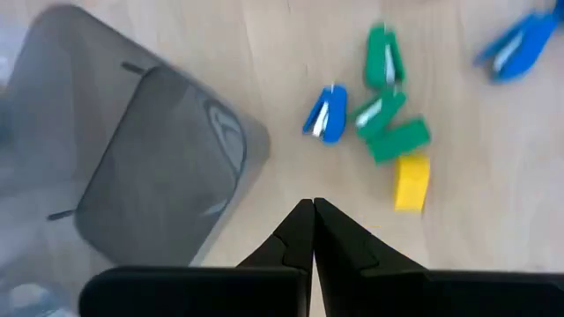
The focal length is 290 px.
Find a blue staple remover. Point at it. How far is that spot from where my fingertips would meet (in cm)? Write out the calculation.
Where the fingertips would meet: at (311, 211), depth ≈ 11.0 cm
Blue staple remover: at (326, 122), depth ≈ 19.4 cm
Ahead = object depth - fingertip depth = 19.4 - 11.0 = 8.4 cm
Right of the fingertips ≈ 1.8 cm
Down from the fingertips ≈ -4.5 cm
Straight-line distance = √(ahead² + right² + down²) = √(8.4² + 1.8² + (-4.5)²) = 9.7 cm
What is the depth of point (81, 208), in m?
0.257
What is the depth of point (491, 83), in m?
0.186
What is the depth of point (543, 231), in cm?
18.8
